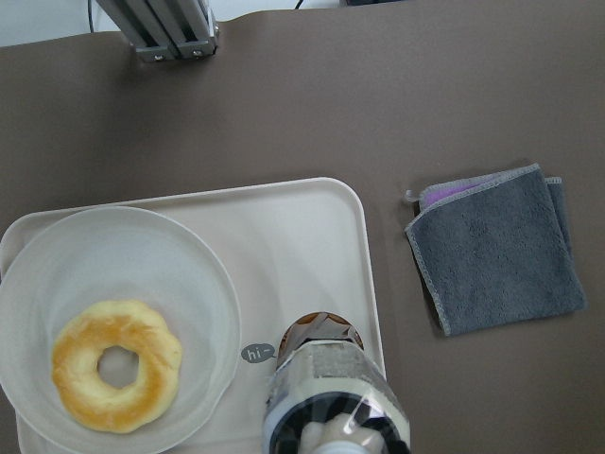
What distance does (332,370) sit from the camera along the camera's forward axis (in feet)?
0.652

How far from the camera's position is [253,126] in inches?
14.99

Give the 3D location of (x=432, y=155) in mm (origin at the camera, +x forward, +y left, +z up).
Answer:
(381, -112, 61)

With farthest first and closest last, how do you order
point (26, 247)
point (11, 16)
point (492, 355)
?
1. point (11, 16)
2. point (492, 355)
3. point (26, 247)

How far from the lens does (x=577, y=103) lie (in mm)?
383

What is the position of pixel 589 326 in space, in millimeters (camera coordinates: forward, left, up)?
(375, -246, -87)

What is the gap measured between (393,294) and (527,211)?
0.436 ft

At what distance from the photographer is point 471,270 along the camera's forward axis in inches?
14.45

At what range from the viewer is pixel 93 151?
379 mm

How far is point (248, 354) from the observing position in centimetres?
37.1

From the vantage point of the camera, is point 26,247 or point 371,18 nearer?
point 26,247

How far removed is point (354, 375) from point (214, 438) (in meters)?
0.228

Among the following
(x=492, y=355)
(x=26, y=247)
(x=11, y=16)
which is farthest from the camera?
(x=11, y=16)

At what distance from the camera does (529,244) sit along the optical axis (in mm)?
368

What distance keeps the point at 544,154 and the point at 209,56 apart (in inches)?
12.01

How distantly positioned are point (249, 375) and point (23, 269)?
204 millimetres

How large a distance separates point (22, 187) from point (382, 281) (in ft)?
1.056

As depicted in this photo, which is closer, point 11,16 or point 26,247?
point 26,247

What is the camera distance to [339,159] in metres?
0.380

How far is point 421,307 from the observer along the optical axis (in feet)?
1.231

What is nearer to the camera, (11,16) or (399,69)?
(399,69)

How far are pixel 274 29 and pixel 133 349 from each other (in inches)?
11.57

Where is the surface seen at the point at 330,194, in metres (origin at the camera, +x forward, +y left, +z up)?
(0.376, -0.023, 0.027)
